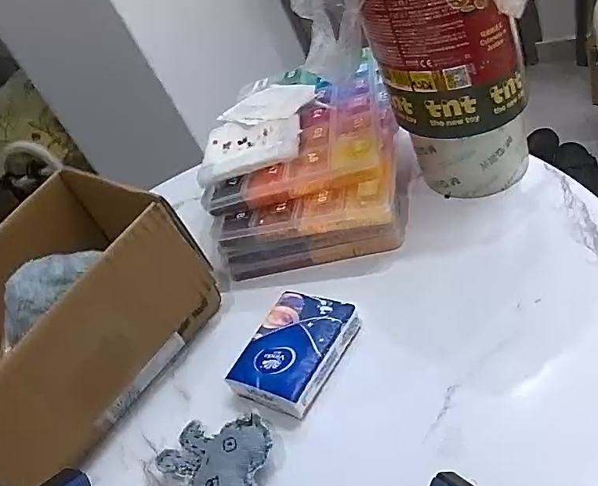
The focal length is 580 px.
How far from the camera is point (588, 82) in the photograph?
161.8 centimetres

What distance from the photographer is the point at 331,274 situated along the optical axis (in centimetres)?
39.6

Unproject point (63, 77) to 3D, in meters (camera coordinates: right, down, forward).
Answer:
(-0.438, -0.330, 1.027)

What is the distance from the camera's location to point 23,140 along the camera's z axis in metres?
1.134

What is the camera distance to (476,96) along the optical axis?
1.137 ft

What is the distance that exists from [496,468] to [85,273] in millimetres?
245

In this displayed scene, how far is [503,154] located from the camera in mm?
381

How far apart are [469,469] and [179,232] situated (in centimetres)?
22.2

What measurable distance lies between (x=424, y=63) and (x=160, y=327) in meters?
0.231

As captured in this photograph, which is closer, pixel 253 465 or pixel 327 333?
pixel 253 465

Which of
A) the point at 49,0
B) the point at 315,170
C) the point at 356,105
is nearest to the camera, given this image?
the point at 315,170

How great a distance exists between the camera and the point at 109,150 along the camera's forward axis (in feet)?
3.752

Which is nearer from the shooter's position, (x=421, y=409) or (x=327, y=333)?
(x=421, y=409)

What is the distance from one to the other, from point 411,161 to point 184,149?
2.463 feet

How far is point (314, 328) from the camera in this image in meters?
0.333

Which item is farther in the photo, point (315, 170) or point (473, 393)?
point (315, 170)

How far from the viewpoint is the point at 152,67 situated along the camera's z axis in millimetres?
1006

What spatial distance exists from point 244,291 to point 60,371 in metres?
0.146

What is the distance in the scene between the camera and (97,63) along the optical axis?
3.289ft

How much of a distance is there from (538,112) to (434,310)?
1470mm

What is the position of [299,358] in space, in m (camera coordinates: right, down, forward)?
(0.000, 0.064, 0.320)

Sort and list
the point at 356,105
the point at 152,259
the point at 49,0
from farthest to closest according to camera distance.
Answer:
the point at 49,0 → the point at 356,105 → the point at 152,259

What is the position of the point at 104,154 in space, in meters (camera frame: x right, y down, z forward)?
(-0.394, -0.192, 1.153)
